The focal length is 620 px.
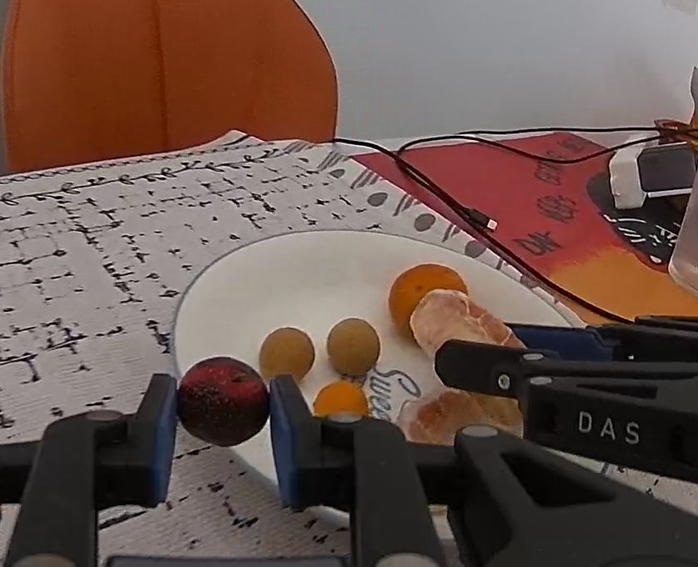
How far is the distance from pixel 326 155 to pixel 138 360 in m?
0.31

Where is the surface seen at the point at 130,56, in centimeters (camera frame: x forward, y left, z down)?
(67.4, 25.5, -27.3)

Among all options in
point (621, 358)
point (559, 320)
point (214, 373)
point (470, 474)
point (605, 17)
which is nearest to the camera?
point (470, 474)

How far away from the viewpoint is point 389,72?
112.0cm

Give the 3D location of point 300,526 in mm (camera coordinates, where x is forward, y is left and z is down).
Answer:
(225, 16, 93)

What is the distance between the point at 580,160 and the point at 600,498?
26.54 inches

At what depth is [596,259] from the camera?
501mm

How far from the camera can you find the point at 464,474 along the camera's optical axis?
0.307ft

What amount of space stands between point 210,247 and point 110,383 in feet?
0.44

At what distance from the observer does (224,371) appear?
0.14 meters

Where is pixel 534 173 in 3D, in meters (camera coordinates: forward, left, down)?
(0.650, -0.205, -0.116)

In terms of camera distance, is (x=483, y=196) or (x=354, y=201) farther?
(x=483, y=196)

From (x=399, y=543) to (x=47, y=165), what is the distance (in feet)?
1.99

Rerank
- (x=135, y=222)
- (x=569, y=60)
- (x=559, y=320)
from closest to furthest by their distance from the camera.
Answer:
(x=559, y=320)
(x=135, y=222)
(x=569, y=60)

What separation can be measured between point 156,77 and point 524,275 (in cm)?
52.3

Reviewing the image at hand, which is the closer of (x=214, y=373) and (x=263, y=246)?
(x=214, y=373)

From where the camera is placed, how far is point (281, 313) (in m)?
0.31

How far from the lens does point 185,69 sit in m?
0.74

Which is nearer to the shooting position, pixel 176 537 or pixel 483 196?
pixel 176 537

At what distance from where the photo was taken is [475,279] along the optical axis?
344 mm

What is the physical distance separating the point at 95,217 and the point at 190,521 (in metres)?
0.23

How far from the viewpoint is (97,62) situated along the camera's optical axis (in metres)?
0.62

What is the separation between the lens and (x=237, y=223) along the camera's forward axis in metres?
0.40
